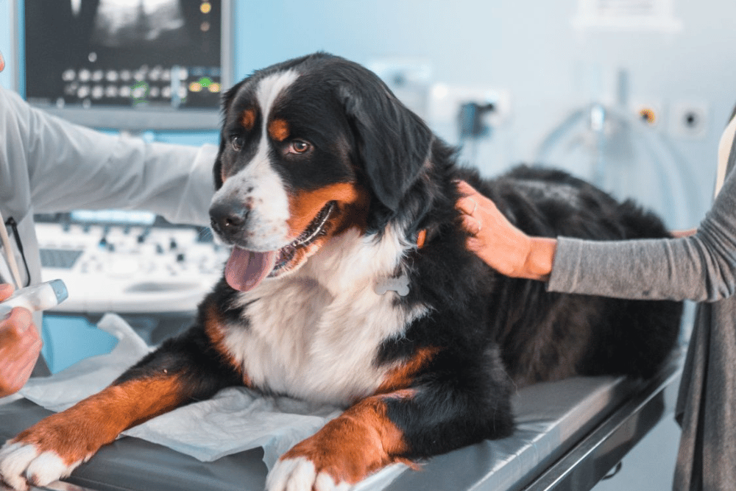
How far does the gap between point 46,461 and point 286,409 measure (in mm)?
395

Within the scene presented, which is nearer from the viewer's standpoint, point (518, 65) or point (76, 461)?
point (76, 461)

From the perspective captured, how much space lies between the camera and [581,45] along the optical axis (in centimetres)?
298

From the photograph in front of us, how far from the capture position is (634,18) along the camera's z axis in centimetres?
288

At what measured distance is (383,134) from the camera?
1192mm

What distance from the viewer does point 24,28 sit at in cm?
238

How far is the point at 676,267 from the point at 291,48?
93.1 inches

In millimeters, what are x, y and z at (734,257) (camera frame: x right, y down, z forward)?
(632, 20, 1323)

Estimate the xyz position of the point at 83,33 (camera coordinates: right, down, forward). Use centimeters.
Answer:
(-90, -67, 242)

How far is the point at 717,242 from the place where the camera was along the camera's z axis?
1335 millimetres

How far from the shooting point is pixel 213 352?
4.32 feet

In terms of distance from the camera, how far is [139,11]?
241 cm

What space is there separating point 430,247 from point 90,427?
1.95 ft

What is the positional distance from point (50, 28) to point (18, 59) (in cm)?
15

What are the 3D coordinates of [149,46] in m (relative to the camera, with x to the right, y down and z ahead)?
(-0.69, -0.63, 2.42)

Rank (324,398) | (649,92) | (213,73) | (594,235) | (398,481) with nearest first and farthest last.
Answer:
(398,481)
(324,398)
(594,235)
(213,73)
(649,92)

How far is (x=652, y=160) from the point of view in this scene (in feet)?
9.60

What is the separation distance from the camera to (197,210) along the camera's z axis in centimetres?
190

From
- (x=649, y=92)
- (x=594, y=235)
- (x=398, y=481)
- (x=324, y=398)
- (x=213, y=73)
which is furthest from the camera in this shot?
(x=649, y=92)

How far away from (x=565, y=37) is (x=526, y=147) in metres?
0.45

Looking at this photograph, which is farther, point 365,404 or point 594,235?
point 594,235

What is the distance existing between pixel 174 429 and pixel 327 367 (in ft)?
0.85
